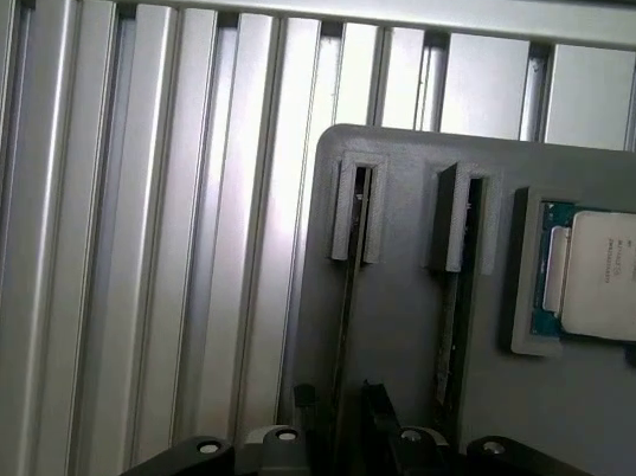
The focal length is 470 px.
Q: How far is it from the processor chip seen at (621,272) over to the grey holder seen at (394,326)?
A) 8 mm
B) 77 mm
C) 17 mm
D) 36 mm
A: B)
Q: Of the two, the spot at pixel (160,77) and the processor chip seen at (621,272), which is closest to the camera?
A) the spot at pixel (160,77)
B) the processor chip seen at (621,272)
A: B)
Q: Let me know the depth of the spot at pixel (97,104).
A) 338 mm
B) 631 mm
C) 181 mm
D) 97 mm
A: C)
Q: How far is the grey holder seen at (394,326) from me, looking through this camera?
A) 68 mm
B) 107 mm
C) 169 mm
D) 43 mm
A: C)
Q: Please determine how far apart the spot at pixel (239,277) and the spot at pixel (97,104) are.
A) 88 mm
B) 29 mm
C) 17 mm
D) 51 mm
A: A)
